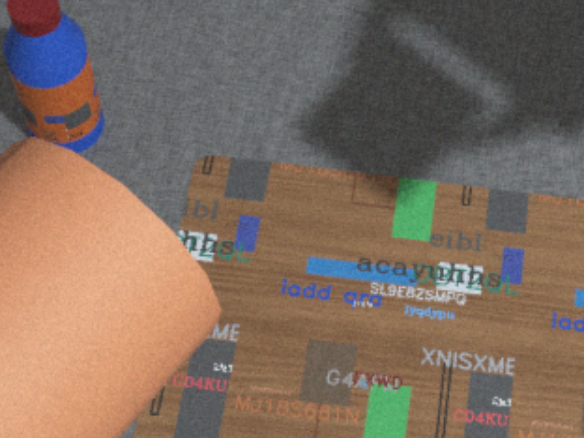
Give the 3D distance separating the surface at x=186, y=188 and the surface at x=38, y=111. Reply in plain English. 10.6 cm
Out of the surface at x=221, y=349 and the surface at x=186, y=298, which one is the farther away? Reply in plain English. The surface at x=221, y=349 is more distant.
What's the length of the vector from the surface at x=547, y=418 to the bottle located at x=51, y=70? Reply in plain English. Roughly 36.8 cm in a straight line.
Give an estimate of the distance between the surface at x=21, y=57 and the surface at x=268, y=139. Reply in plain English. Somewhere around 17.5 cm.
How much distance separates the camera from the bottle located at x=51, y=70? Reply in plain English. 90.4 cm, roughly.
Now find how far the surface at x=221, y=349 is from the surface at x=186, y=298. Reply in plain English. Roughly 54.2 cm.
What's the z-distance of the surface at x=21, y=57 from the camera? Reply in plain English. Estimated at 90.1 cm.
